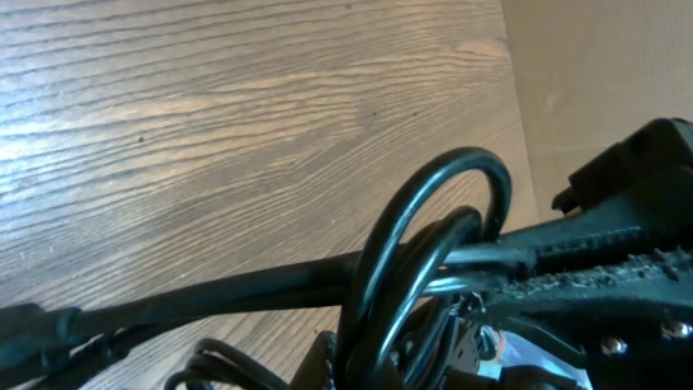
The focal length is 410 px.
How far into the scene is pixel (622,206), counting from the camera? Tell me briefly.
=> The picture puts pixel (622,206) at a depth of 12.0 cm.
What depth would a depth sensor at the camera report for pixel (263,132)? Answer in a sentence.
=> Relative to the camera, pixel (263,132) sits at a depth of 34.6 cm.
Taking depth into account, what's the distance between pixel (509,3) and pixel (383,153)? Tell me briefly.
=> The straight-line distance between pixel (509,3) and pixel (383,153) is 53.5 cm.
